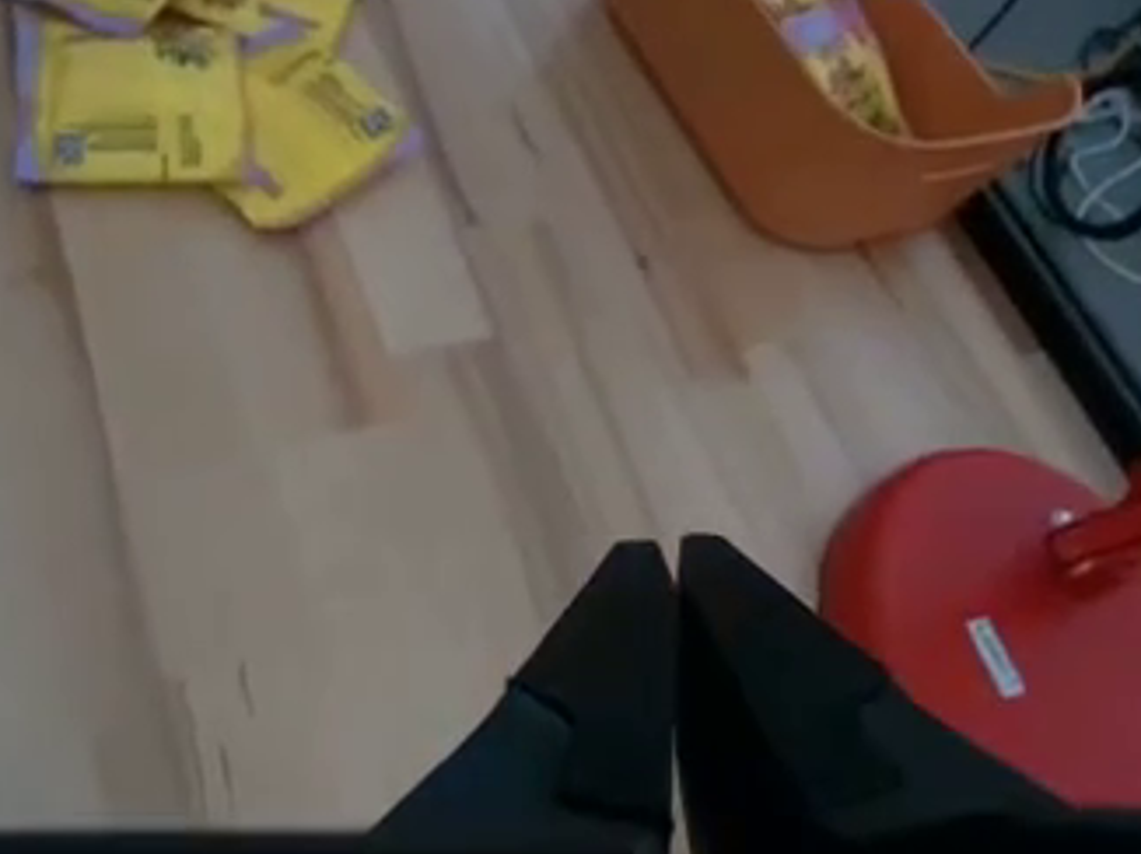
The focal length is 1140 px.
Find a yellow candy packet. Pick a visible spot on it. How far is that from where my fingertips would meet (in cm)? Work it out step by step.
Where the fingertips would meet: at (641, 581), depth ≈ 10.9 cm
Yellow candy packet: at (138, 120), depth ≈ 38.9 cm
Forward = object depth - fingertip depth = 38.9 - 10.9 = 28.0 cm
Right of the fingertips ≈ -14.6 cm
Down from the fingertips ≈ -11.0 cm
Straight-line distance = sqrt(forward^2 + right^2 + down^2) = sqrt(28.0^2 + (-14.6)^2 + (-11.0)^2) = 33.4 cm
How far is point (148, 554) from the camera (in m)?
0.320
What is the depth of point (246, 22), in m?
0.440
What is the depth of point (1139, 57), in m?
2.236
